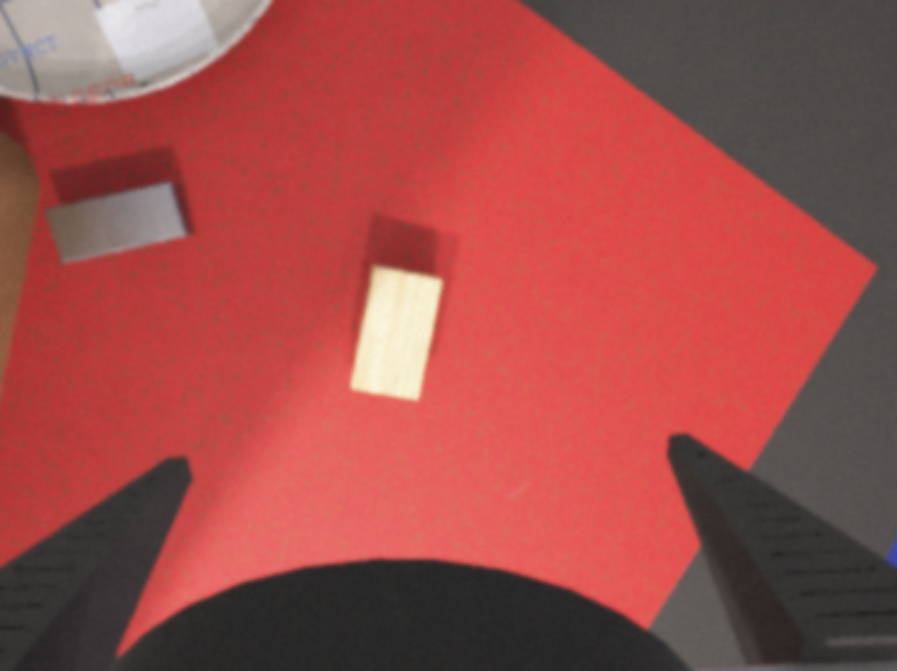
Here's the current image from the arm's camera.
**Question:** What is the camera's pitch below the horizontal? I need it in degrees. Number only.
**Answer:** 78

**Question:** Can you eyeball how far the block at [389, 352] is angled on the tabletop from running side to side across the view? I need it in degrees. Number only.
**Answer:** 78

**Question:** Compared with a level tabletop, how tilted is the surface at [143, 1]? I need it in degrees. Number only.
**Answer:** 0

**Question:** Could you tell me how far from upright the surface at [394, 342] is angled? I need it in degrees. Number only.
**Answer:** 90

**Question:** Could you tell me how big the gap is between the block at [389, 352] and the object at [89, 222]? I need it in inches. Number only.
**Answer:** 3.2

